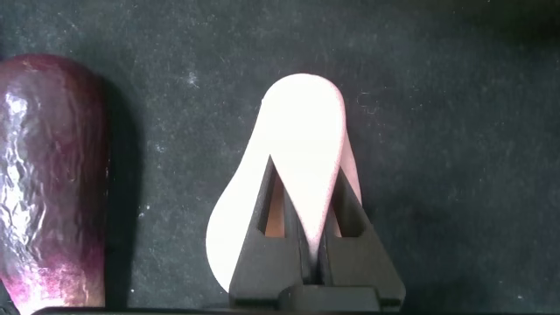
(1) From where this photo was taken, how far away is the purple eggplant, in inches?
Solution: 4.1 inches
